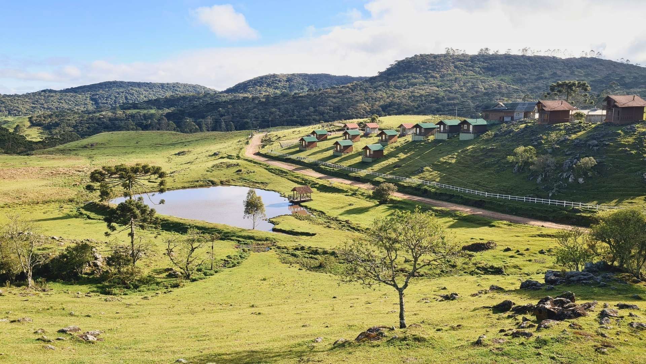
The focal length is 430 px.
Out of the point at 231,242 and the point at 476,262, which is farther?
the point at 231,242

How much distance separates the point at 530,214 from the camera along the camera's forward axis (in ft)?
227

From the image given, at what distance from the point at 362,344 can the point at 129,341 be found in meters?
14.8

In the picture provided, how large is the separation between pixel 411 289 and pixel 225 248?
86.7ft

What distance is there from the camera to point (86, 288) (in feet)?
134

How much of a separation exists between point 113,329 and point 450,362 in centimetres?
2253

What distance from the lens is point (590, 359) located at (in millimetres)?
20500

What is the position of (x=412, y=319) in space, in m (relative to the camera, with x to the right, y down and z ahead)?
(6.31, 9.68, 30.02)

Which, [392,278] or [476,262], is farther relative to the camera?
[476,262]

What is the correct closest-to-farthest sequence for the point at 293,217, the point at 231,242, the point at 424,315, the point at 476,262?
the point at 424,315, the point at 476,262, the point at 231,242, the point at 293,217

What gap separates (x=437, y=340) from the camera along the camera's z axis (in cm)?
2455

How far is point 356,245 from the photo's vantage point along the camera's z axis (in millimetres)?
29172

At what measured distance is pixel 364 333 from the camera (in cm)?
2622

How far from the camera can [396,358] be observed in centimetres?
2275

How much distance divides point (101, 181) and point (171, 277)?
13664 millimetres

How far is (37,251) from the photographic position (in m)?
45.7

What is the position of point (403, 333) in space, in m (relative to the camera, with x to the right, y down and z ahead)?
(4.86, 9.10, 25.52)

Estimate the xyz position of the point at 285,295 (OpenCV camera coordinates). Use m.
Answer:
(-3.55, 10.76, 40.53)

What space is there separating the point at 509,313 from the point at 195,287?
29138 mm

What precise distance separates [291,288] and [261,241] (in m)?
18.2

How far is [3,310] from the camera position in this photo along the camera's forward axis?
102 ft

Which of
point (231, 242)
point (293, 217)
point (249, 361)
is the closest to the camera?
point (249, 361)
